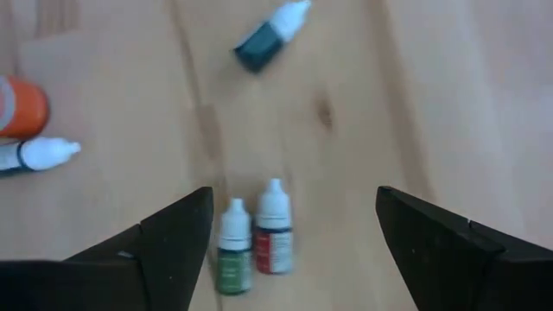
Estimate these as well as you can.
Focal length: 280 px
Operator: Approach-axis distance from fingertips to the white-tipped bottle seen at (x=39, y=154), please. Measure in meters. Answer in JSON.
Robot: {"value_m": 0.047}
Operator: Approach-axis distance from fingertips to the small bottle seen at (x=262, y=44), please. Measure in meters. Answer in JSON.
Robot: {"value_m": 0.062}
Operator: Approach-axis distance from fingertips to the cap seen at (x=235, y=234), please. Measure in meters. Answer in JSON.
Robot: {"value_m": 0.030}
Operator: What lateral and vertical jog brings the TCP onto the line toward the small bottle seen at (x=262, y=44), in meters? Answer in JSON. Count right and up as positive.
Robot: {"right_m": -0.017, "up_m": 0.058}
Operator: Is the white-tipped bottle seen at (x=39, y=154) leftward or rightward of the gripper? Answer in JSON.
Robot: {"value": "left"}
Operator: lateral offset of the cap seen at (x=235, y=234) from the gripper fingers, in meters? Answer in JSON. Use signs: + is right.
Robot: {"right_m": -0.032}
